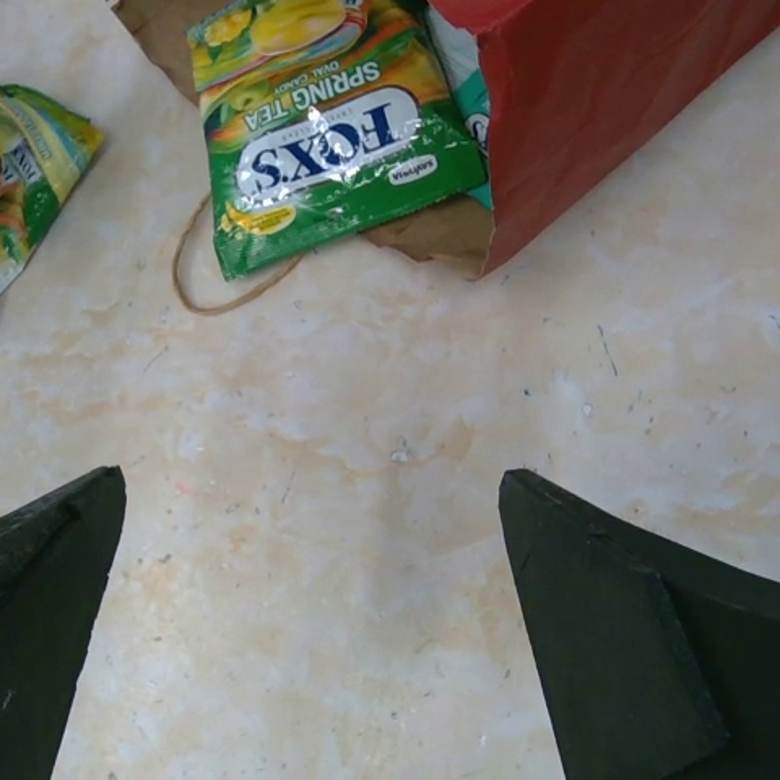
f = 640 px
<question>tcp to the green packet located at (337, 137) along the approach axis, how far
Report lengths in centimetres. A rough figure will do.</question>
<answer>Approx. 22 centimetres.</answer>
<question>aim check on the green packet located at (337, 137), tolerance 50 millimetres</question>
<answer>yes</answer>
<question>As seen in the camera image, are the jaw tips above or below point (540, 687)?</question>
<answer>Above.</answer>
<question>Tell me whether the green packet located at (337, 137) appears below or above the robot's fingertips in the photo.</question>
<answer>Above.</answer>
